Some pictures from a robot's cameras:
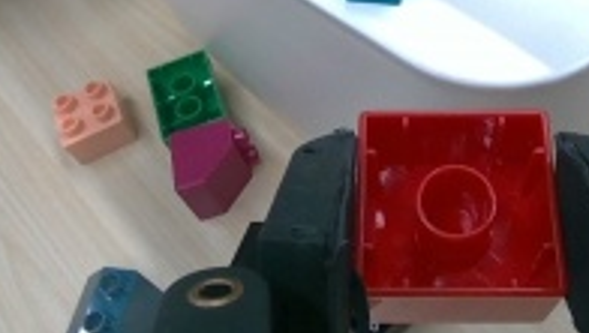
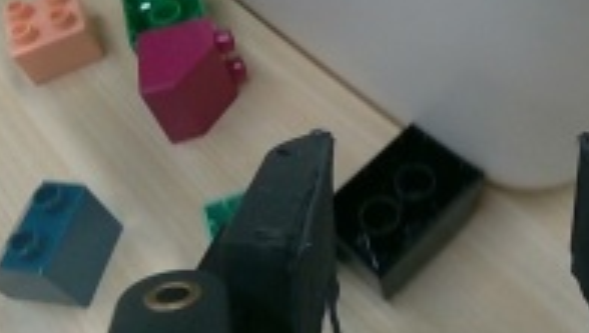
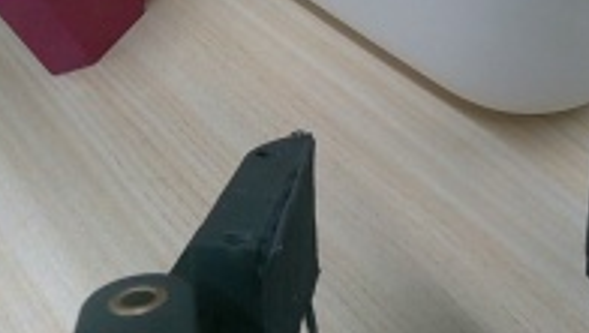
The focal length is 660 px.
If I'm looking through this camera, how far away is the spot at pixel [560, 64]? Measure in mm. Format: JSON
{"result_mm": 126}
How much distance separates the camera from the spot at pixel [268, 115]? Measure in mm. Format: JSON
{"result_mm": 176}
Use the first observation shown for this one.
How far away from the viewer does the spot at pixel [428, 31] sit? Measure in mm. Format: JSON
{"result_mm": 343}
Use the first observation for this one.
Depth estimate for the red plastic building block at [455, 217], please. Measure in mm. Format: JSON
{"result_mm": 102}
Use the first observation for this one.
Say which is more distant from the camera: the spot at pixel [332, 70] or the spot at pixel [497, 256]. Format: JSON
{"result": "spot at pixel [332, 70]"}
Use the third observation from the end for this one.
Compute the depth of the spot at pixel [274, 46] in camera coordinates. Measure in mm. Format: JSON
{"result_mm": 240}
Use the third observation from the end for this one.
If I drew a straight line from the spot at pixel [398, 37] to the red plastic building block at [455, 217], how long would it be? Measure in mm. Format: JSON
{"result_mm": 257}
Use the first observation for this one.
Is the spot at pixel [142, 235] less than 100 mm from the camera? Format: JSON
{"result": false}
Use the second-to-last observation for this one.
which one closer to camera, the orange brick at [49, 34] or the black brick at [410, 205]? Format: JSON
{"result": "black brick"}
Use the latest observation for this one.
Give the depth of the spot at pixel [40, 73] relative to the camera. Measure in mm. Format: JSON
{"result_mm": 205}
